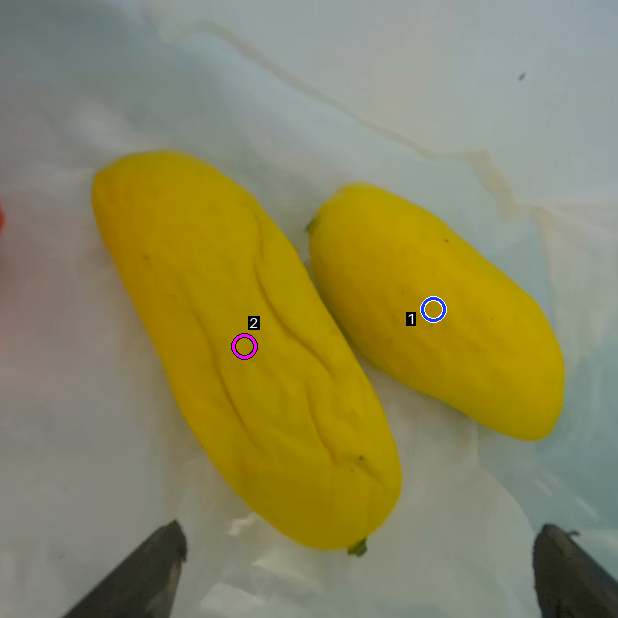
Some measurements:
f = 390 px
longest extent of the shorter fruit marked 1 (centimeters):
11.1
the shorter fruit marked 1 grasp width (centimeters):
5.2
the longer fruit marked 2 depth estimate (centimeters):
10.5
